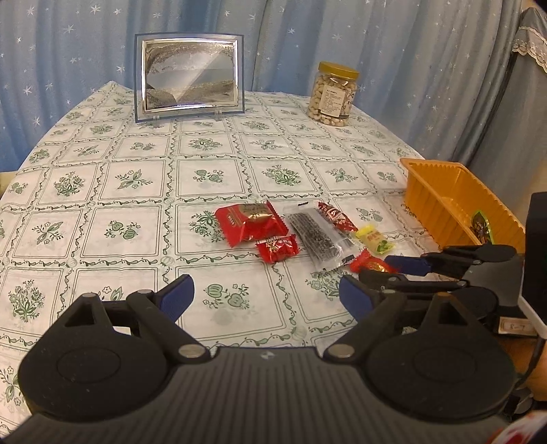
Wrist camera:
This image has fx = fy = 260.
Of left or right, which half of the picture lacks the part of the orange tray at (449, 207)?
Left

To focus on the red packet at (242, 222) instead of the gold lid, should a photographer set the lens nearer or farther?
Nearer

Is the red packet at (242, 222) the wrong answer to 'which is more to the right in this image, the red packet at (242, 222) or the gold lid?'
Yes

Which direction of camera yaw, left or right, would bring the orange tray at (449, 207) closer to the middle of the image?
Right

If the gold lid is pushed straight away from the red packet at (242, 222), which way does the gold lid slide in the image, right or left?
Right

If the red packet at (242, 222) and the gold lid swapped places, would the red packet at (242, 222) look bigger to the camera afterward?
No

